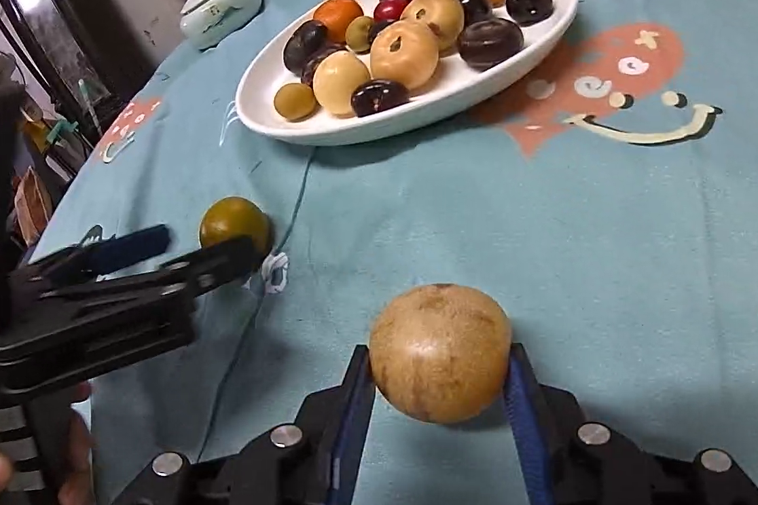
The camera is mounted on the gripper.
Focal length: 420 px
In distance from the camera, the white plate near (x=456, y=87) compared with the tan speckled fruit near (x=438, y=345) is farther.
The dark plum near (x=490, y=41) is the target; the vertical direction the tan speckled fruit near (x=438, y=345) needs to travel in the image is up.
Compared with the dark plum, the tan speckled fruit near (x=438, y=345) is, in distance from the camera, closer.
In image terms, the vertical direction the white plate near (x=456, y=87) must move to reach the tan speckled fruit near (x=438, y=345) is down.
